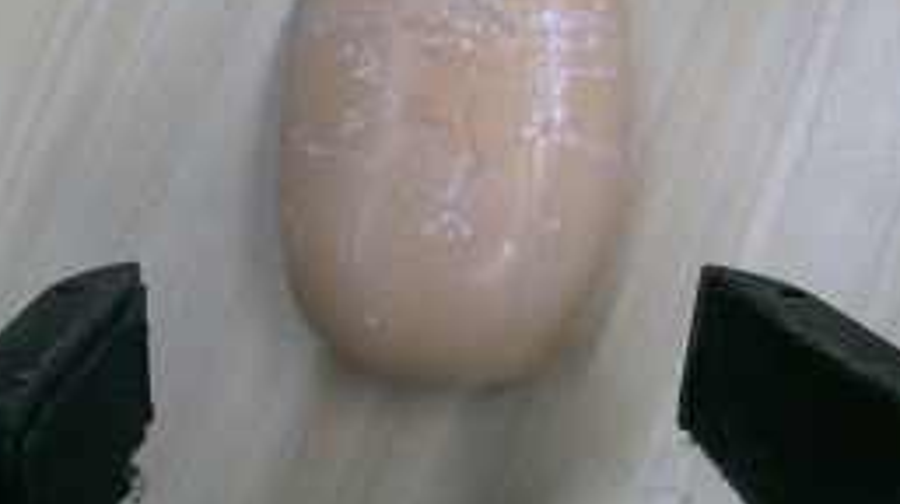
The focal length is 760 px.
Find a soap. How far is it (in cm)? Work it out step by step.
Pixel: (457, 124)
Edge pixels: (281, 127), (628, 127)
Span in the image = 628 - 281 = 347 px
True span ≈ 5.7 cm
Distance = focal length × true span / span in the image = 760 × 5.7 / 347 = 12.5 cm
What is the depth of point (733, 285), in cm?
8.8
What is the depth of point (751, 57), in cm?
14.4
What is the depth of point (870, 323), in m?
0.14
